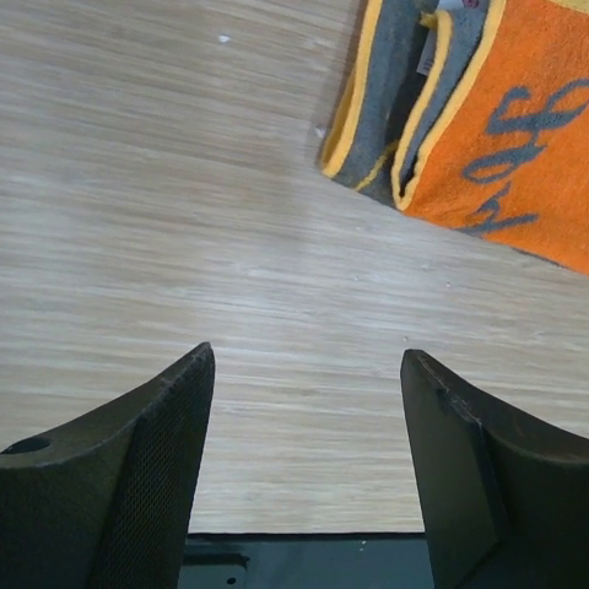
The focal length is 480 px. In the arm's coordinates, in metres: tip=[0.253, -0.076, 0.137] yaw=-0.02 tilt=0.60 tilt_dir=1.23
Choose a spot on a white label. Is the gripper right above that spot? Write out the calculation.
White label: pixel (428, 52)
Where the gripper would land: (266, 260)
Gap right in the image ≈ 0.082 m
Gap up in the image ≈ 0.107 m
Image right, in the arm's axes = (cos(yaw), sin(yaw)) = (cos(-0.02), sin(-0.02)) = (1.000, -0.020)
Image up, in the arm's axes = (-sin(yaw), cos(yaw)) = (0.020, 1.000)
Move = gap right * image right + gap up * image up = 0.082 * (1.000, -0.020) + 0.107 * (0.020, 1.000) = (0.084, 0.105) m
Goal = tip + move = (0.253, -0.076) + (0.084, 0.105) = (0.337, 0.029) m
Length of the move = sqrt(0.084^2 + 0.105^2) = 0.134 m
Lined up (within 0.02 m)? 0.134 >= 0.02, so no
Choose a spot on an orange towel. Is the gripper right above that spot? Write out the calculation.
Orange towel: pixel (568, 150)
Where the gripper would land: (266, 260)
Gap right in the image ≈ 0.171 m
Gap up in the image ≈ 0.060 m
Image right, in the arm's axes = (cos(yaw), sin(yaw)) = (cos(-0.02), sin(-0.02)) = (1.000, -0.020)
Image up, in the arm's axes = (-sin(yaw), cos(yaw)) = (0.020, 1.000)
Move = gap right * image right + gap up * image up = 0.171 * (1.000, -0.020) + 0.060 * (0.020, 1.000) = (0.172, 0.057) m
Goal = tip + move = (0.253, -0.076) + (0.172, 0.057) = (0.425, -0.019) m
Length of the move = sqrt(0.172^2 + 0.057^2) = 0.181 m
Lined up (within 0.02 m)? 0.181 >= 0.02, so no
